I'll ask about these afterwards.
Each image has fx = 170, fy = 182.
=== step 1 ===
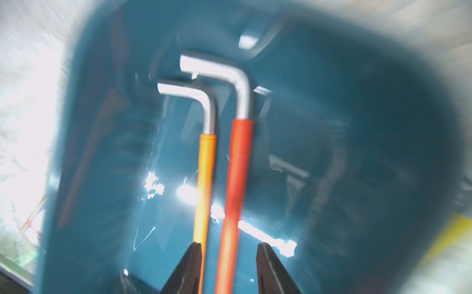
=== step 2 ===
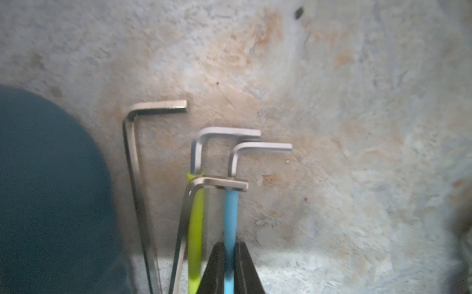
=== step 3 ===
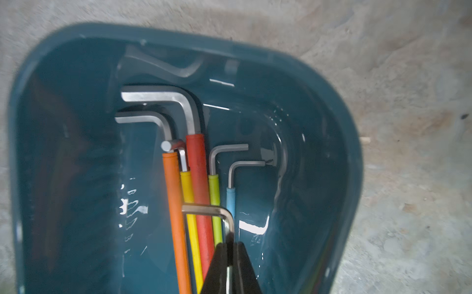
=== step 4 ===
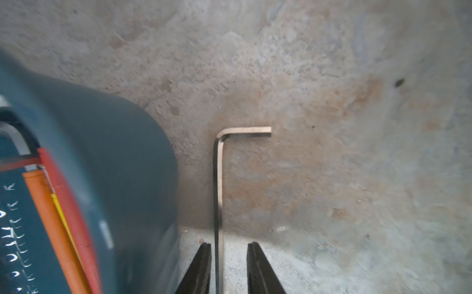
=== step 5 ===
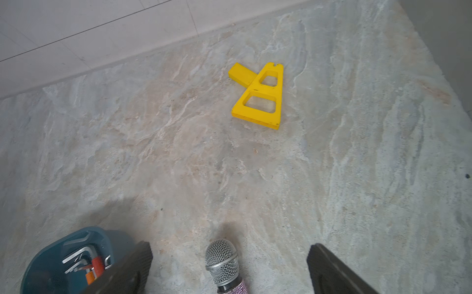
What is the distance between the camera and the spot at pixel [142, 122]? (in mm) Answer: Maybe 390 millimetres.
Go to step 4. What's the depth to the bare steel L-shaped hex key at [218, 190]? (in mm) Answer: About 103 millimetres.
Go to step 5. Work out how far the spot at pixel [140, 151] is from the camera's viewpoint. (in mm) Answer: 366 millimetres, roughly.
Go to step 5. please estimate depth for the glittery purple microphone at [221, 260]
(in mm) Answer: Roughly 229 millimetres from the viewpoint.
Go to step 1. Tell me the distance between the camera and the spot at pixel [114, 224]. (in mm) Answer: Around 138 millimetres.
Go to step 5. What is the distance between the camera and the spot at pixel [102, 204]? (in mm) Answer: Estimated at 347 millimetres.
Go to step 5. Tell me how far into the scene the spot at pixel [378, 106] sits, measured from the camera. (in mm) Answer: The camera is 286 millimetres from the spot at pixel [378, 106].
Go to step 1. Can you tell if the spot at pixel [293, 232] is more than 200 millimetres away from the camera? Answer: No.
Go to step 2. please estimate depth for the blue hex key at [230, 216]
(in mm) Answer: Approximately 84 millimetres.
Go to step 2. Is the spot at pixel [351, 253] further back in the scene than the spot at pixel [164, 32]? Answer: Yes.
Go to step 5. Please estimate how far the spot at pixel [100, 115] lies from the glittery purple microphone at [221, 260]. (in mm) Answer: Around 444 millimetres.
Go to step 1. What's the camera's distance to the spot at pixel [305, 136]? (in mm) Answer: The depth is 119 millimetres.
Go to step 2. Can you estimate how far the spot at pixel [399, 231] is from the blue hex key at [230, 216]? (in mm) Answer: About 92 millimetres, straight-line.
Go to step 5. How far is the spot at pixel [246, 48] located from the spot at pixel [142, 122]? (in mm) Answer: Straight line: 291 millimetres.
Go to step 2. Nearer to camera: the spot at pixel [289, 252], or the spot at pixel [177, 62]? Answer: The spot at pixel [177, 62] is nearer.
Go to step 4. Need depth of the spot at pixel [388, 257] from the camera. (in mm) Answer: About 98 millimetres from the camera.
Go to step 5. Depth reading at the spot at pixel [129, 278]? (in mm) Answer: Its depth is about 74 millimetres.
